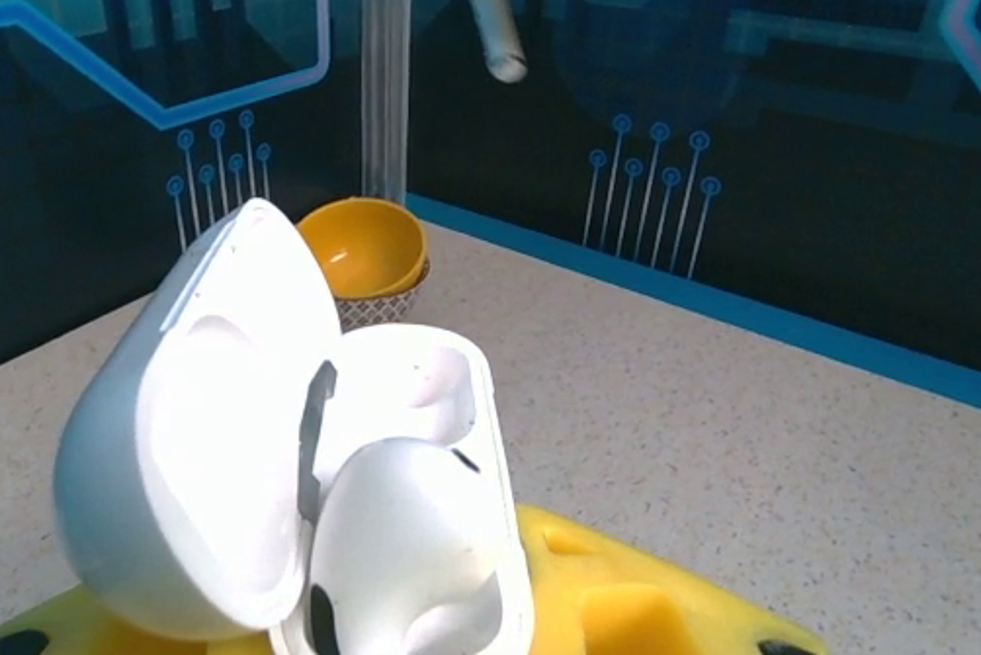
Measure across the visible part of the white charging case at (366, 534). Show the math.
True size: about 3.9 cm
Edge pixels: (113, 353), (528, 650)
Size in pixels = sqrt((528 - 113)^2 + (650 - 353)^2) = 510 px
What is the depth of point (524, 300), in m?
0.683
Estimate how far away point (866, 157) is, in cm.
60.1
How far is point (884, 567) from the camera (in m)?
0.429
